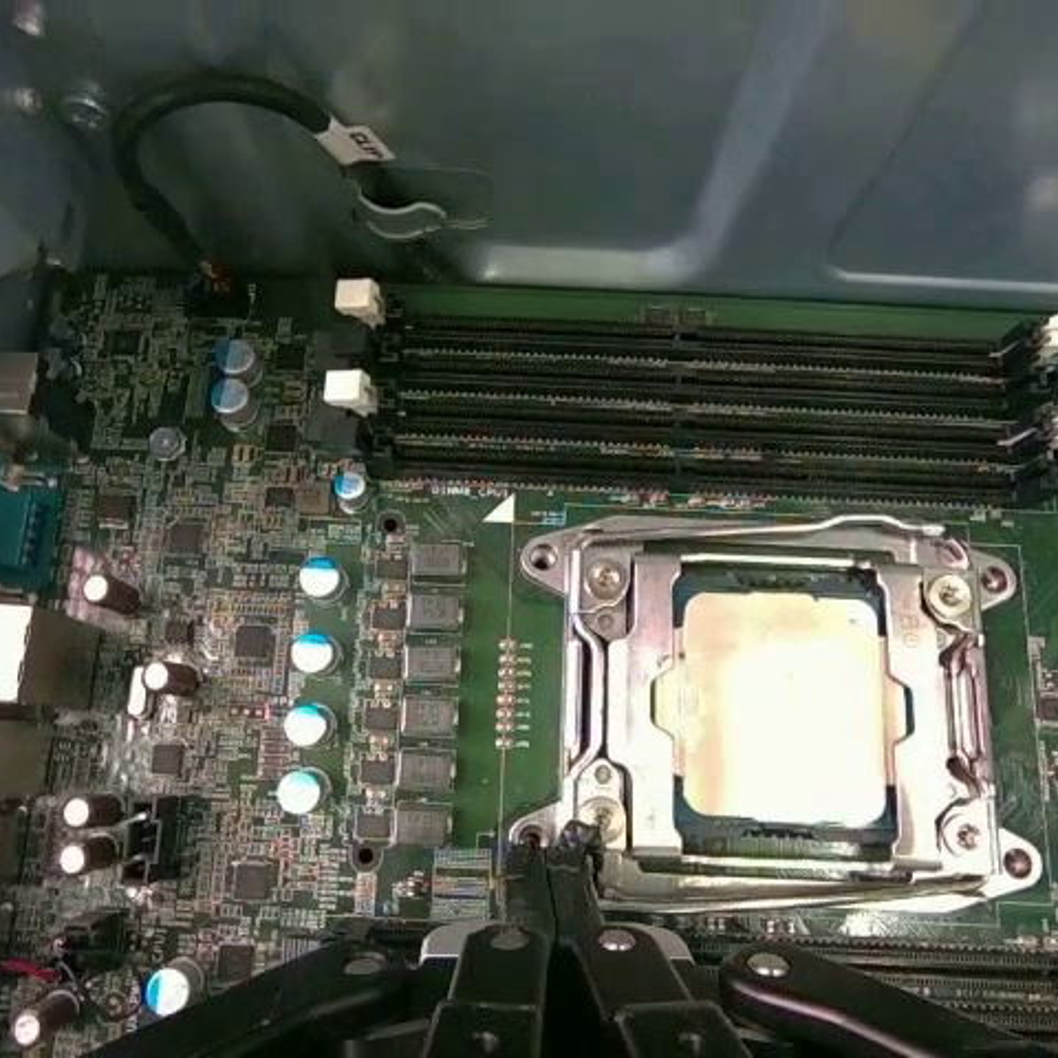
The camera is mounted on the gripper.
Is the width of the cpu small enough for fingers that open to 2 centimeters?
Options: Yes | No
No
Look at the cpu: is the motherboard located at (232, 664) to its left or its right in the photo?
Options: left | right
left
